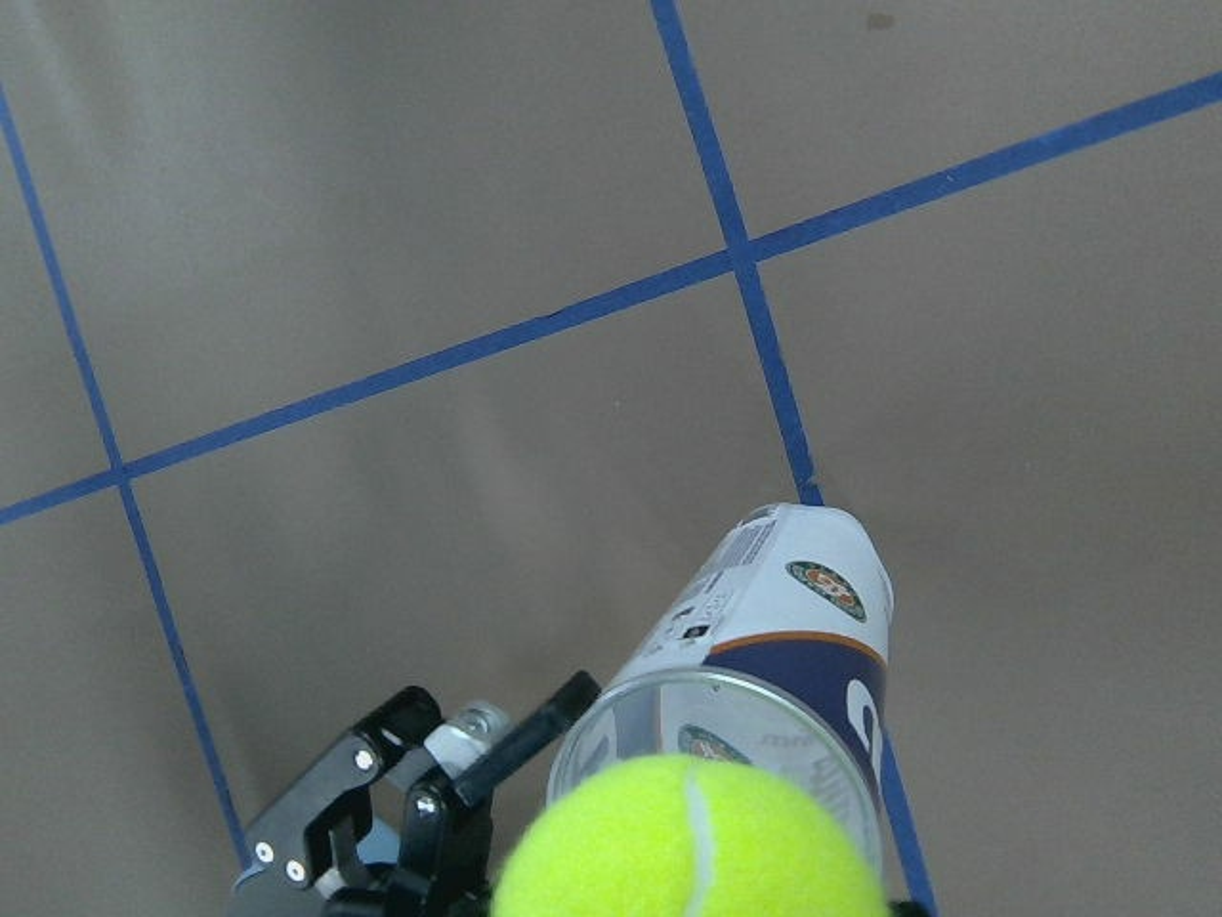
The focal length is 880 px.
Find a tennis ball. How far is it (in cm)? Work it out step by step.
Location: (669, 835)
Edges: (524, 835), (846, 835)
Apparent size = 846 − 524 = 322 px
Physical size ≈ 5.2 cm
Distance from the camera = focal length × physical size ÷ apparent size = 880 × 5.2 ÷ 322 = 14.2 cm
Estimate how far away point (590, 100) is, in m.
0.398
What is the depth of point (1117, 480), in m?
0.347
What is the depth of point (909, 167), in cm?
35.6
